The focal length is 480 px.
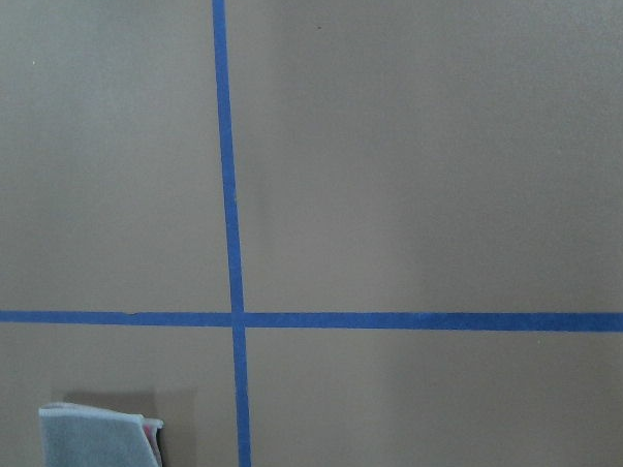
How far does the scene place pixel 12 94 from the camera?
1.381 ft

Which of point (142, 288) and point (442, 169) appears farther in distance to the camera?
point (142, 288)

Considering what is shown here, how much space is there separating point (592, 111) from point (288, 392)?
244 mm

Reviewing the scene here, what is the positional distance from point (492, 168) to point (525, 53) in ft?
0.214

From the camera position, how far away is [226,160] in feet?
1.098

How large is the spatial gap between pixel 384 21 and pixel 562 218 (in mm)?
156

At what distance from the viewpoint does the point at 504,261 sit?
0.872ft

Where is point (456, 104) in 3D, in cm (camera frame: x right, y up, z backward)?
(8.4, 7.4, -27.6)

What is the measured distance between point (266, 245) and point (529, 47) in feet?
0.645

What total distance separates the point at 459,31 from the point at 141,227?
0.259 meters

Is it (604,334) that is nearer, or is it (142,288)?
(604,334)

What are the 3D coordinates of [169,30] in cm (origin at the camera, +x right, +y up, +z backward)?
(-10.5, 15.0, -35.4)

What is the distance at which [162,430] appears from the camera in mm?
356

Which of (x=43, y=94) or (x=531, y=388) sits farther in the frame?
(x=43, y=94)

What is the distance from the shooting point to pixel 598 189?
24.8cm

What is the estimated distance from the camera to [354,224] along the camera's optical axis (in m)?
0.299

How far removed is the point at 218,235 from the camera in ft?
1.106

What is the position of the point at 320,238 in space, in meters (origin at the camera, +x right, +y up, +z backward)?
(0.006, -0.003, -0.308)

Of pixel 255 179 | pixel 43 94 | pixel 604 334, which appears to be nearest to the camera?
pixel 604 334

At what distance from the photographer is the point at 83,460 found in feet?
1.235

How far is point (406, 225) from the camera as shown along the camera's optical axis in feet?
0.941

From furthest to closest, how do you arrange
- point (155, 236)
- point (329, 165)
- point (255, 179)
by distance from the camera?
1. point (155, 236)
2. point (255, 179)
3. point (329, 165)

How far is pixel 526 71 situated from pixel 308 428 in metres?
0.252
